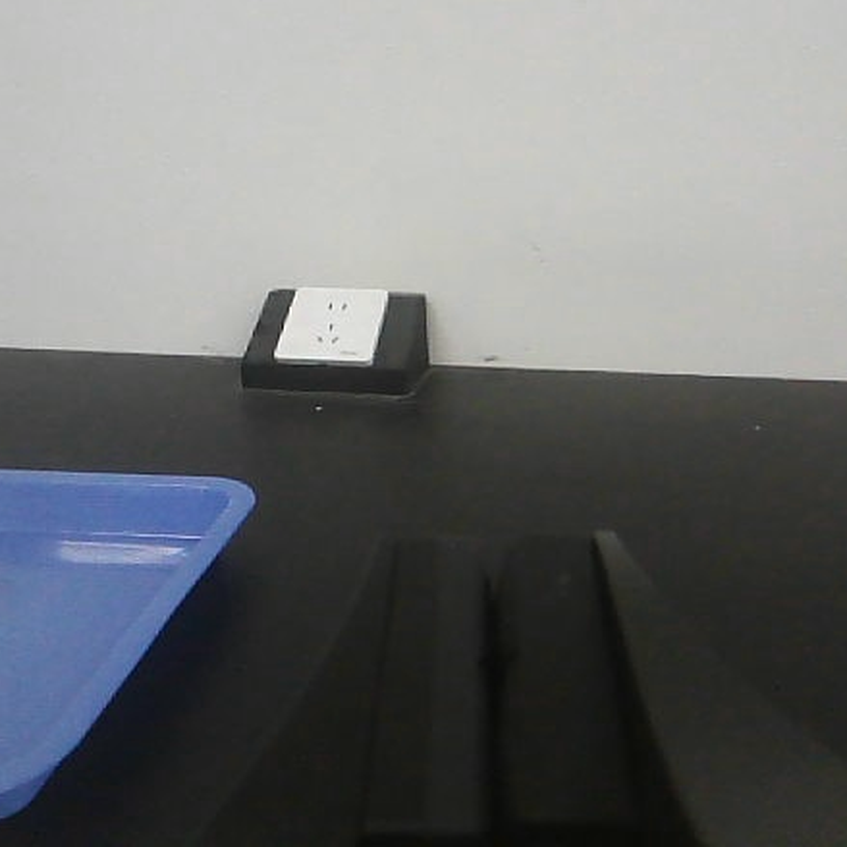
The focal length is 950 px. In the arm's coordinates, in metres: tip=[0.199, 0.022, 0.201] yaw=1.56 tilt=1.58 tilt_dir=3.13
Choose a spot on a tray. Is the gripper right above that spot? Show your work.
Tray: at (53, 597)
Where the gripper would land: below the picture
Error right in the picture ≈ -0.228 m
Error up in the picture ≈ 0.319 m
Picture right, in the arm's axes = (cos(yaw), sin(yaw)) = (cos(1.56), sin(1.56)) = (0.011, 1.000)
Picture up, in the arm's axes = (-sin(yaw), cos(yaw)) = (-1.000, 0.011)
Move = error right × picture right + error up × picture up = -0.228 × (0.011, 1.000) + 0.319 × (-1.000, 0.011) = (-0.322, -0.224) m
Goal = tip + move = (0.199, 0.022) + (-0.322, -0.224) = (-0.123, -0.202) m
Length of the move = √((-0.322)² + (-0.224)²) = 0.392 m
Lined up (within 0.02 m)? 0.392 ≥ 0.02, so no
